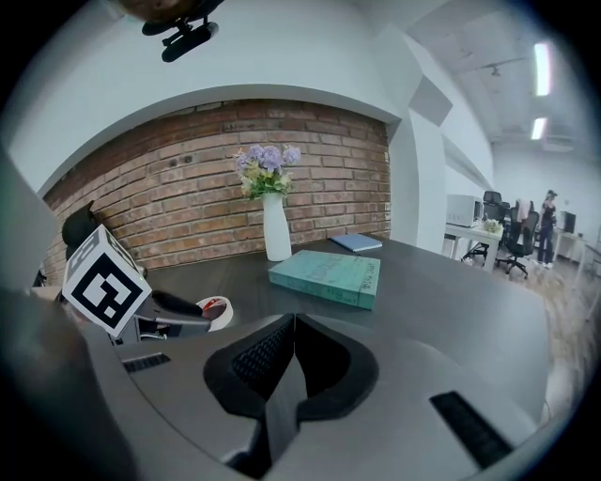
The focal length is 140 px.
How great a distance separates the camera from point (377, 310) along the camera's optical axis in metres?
0.229

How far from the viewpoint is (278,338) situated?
3.29 inches

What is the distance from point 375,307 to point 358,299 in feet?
0.132

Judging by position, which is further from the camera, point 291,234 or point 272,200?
point 291,234

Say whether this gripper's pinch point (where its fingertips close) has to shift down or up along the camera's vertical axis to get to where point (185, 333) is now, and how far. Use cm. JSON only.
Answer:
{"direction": "down", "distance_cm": 6.4}

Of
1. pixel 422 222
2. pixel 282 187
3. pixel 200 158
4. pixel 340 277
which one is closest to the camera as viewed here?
pixel 340 277

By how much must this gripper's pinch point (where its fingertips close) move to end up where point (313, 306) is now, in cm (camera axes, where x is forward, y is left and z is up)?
(15.8, -3.8, -7.1)

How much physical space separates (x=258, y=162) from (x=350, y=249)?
17.25 inches

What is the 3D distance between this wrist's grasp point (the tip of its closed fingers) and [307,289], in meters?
0.206

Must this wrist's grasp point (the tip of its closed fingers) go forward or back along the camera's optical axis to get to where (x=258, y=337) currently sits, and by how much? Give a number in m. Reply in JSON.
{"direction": "back", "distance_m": 0.036}

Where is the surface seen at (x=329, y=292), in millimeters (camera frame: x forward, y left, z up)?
(275, -65, -99)

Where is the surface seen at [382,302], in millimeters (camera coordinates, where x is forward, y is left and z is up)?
(245, -170, -118)

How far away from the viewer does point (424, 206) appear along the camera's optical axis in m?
0.622

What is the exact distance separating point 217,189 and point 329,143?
0.556 m

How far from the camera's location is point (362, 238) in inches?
25.05

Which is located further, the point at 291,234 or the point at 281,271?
the point at 291,234

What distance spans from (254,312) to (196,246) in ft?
1.531

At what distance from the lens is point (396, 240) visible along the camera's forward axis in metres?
0.791

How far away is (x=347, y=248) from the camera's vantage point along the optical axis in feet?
1.818

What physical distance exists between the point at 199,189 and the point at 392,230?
1073mm

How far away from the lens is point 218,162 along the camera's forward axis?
0.490m

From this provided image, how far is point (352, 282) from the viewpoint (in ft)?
0.890

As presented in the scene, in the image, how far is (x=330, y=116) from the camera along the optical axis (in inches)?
22.02

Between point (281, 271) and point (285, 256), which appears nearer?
point (281, 271)

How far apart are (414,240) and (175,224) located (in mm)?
1205

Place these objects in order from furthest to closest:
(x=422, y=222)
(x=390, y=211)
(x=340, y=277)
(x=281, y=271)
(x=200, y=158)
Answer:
(x=390, y=211)
(x=422, y=222)
(x=200, y=158)
(x=281, y=271)
(x=340, y=277)

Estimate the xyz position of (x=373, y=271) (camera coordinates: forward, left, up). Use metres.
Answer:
(0.296, -0.173, -0.064)
